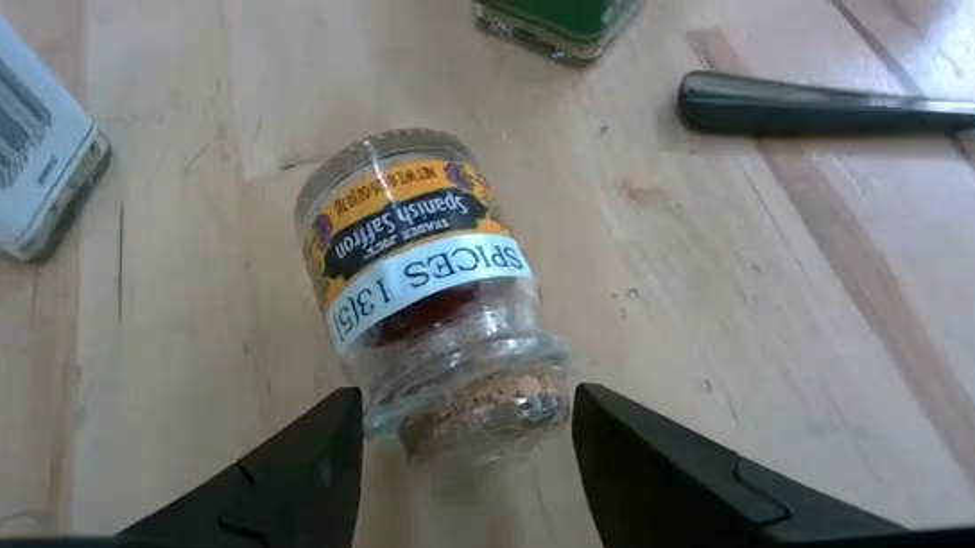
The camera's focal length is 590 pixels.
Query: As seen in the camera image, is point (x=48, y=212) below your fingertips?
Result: No
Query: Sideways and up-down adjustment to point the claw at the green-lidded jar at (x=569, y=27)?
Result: Right: 28 mm and up: 74 mm
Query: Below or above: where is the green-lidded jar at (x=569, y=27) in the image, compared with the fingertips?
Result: Above
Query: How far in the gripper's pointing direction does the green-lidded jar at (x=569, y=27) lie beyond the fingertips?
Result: Around 78 mm
